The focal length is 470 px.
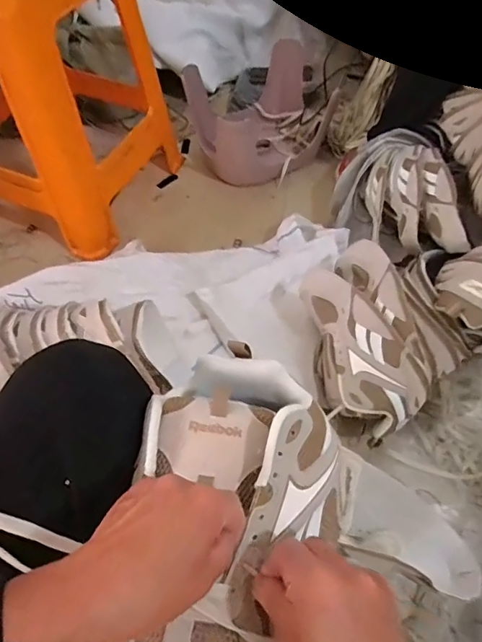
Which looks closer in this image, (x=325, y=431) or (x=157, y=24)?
(x=325, y=431)

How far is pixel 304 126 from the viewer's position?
109.5 cm

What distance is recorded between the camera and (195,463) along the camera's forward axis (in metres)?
0.321

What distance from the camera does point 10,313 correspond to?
60.6 cm

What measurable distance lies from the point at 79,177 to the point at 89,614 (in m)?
0.766

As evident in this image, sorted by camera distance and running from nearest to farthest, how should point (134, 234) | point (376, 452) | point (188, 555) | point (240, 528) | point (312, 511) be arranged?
1. point (188, 555)
2. point (240, 528)
3. point (312, 511)
4. point (376, 452)
5. point (134, 234)

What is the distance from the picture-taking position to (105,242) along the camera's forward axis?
3.118ft

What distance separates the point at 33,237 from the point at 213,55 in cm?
66.3

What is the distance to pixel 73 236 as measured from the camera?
0.917 m

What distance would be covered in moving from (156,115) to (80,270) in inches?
15.95

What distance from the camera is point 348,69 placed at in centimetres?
116.7

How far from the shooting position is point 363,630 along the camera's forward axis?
230 mm

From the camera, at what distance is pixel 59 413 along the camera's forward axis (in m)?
0.321

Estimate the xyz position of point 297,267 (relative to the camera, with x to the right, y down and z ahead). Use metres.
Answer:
(0.097, -0.091, 0.813)

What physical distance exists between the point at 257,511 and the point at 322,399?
1.496ft

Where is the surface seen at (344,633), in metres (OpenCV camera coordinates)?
(0.050, 0.150, 0.227)

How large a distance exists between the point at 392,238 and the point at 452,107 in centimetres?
23.9

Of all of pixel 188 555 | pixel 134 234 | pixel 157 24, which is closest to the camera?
pixel 188 555

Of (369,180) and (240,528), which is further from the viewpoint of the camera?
(369,180)

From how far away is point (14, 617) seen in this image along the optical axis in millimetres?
191

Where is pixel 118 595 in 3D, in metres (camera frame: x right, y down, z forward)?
(-0.053, 0.120, 0.207)

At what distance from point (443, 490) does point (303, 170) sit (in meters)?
0.745

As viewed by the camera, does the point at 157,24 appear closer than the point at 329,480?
No
